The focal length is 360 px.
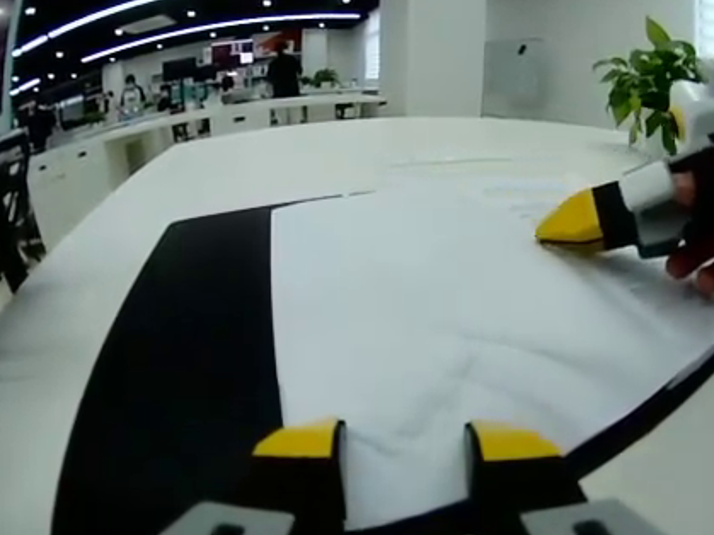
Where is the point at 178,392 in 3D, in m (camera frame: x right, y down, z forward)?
(-0.084, 0.057, 0.143)

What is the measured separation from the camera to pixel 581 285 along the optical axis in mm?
181

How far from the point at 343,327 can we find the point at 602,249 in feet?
0.54

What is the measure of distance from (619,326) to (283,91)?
450.8cm

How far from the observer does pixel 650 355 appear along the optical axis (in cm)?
12.4

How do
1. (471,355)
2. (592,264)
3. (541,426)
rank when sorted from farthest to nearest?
(592,264), (471,355), (541,426)

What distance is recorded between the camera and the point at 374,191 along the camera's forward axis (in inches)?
14.53

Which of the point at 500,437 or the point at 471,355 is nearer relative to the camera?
the point at 500,437

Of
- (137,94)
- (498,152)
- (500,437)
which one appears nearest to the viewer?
(500,437)

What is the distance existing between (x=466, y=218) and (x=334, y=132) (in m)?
0.60

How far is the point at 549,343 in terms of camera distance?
147mm

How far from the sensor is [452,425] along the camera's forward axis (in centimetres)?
11.9

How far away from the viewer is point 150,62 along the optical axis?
17.097 ft

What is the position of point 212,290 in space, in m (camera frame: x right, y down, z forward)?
(-0.093, 0.015, 0.216)

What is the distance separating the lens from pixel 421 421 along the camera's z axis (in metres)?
0.12

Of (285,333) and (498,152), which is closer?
(285,333)

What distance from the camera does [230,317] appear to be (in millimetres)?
191

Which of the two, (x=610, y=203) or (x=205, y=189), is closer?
(x=610, y=203)

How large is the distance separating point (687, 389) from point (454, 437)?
122 mm

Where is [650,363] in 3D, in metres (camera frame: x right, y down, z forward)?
(0.133, 0.046, 0.120)

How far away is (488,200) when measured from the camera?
0.31 m

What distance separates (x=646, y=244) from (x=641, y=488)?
140 millimetres

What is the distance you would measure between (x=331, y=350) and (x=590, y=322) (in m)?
0.13
